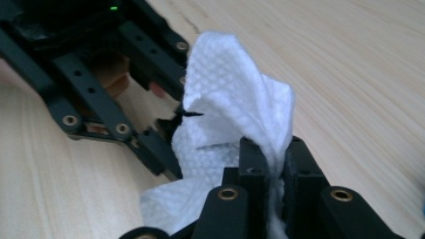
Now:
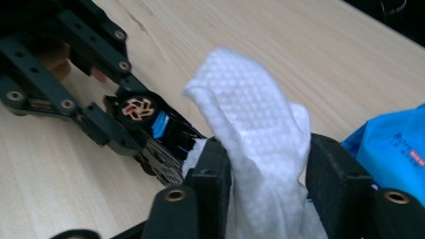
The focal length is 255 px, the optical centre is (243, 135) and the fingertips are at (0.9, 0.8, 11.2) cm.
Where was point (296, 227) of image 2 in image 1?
out of view
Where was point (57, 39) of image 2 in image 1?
[118, 53]
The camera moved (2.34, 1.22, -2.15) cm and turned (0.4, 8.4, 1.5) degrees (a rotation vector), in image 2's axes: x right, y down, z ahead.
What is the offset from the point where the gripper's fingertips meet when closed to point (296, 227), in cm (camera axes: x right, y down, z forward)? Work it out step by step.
In image 1: out of view, so can't triangulate
Depth ≈ 9.2 cm
Right of the camera = (x − centre x) × depth / focal length = (296 − 243) × 9.2 / 255 = 1.9 cm
Down from the camera = (y − centre y) × depth / focal length = (227 − 135) × 9.2 / 255 = 3.3 cm
Offset = (right, down, depth) − fingertips = (1.9, 3.3, 9.2) − (0.9, 0.8, 11.2) = (1.0, 2.5, -2.0) cm
Between the fingers? no
